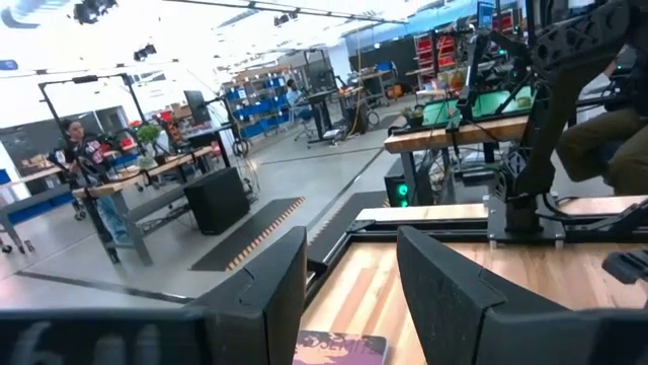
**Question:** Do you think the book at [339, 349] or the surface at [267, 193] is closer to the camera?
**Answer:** the book at [339, 349]

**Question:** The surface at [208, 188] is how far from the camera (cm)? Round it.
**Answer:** 327 cm

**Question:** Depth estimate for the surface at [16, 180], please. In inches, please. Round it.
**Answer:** 159 in

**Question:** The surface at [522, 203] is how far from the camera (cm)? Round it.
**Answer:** 61 cm

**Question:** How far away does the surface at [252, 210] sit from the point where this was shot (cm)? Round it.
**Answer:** 374 cm

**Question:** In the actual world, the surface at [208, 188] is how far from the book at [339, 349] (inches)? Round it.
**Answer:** 119 in

